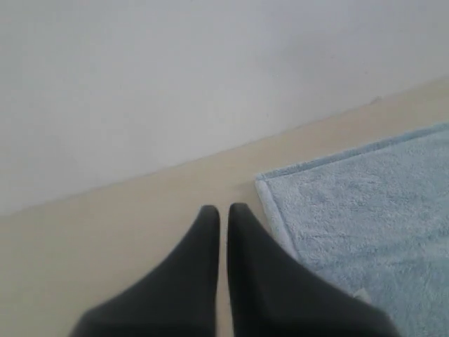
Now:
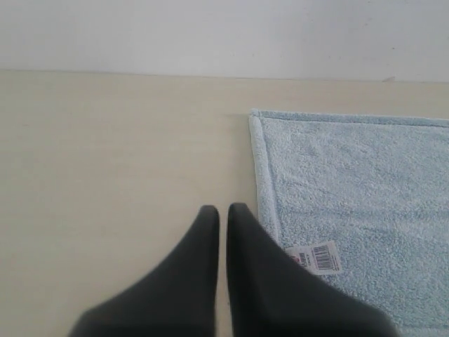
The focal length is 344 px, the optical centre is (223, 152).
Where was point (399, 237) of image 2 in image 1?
[429, 263]
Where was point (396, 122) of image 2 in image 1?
[394, 142]
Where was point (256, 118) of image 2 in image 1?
[261, 182]
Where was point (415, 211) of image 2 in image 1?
[438, 229]
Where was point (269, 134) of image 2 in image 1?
[278, 193]
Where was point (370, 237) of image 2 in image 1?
[401, 271]
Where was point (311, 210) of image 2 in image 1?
[336, 260]
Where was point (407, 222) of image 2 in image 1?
[434, 244]
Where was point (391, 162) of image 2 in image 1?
[401, 185]
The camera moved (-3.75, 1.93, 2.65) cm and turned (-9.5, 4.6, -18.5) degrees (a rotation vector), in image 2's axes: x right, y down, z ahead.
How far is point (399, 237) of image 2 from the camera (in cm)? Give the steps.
In image 1: (429, 263)
Lens distortion: small
With the camera's turn undone = (429, 263) rotated by (9.5, -4.6, 18.5) degrees = (352, 250)
Disparity in x = 352 - 399 = -47 px
Pixels from centre = 352 - 223 = 129 px
Depth = (focal length · move right - pixels from centre · move ahead) / disparity = (344 · (-3.75) - 129 · 2.65) / (-47) = (-1290 - 341.85) / (-47) = -1631.85 / (-47) = 34.7 cm
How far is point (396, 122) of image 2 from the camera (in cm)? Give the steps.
In image 1: (394, 142)
Lens distortion: small
With the camera's turn undone = (394, 142) rotated by (9.5, -4.6, 18.5) degrees = (366, 136)
Disparity in x = 366 - 396 = -30 px
Pixels from centre = 366 - 223 = 143 px
Depth = (focal length · move right - pixels from centre · move ahead) / disparity = (344 · (-3.75) - 143 · 2.65) / (-30) = (-1290 - 378.95) / (-30) = -1668.95 / (-30) = 55.6 cm
